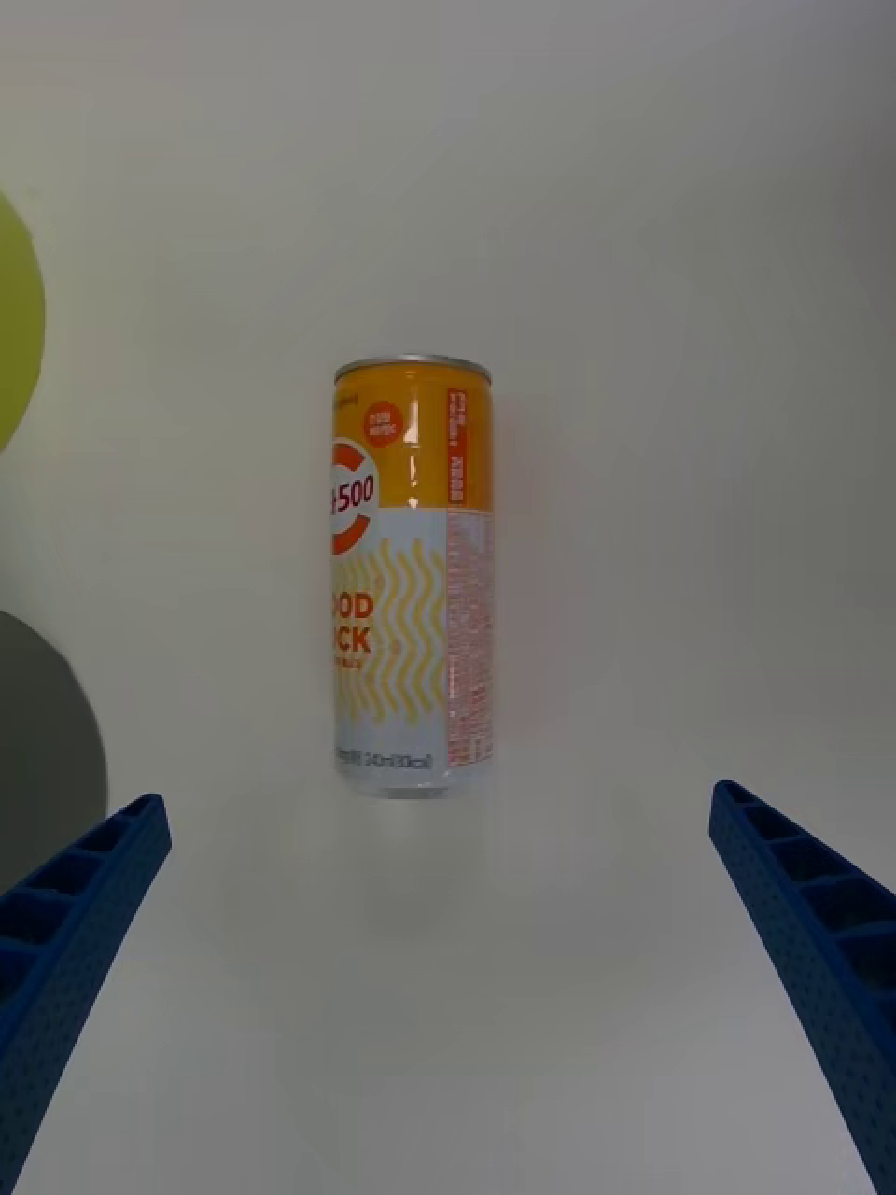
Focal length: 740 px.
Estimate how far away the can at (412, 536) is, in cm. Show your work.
Actual size ≈ 13.2 cm
Endpoints: (412, 357), (412, 796)
Size in pixels = 796 - 357 = 439 px
Distance from the camera = focal length · actual size / size in pixels = 740 · 13.2 / 439 = 22.3 cm
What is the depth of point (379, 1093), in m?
0.280
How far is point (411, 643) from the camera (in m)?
0.219
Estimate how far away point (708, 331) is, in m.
0.240
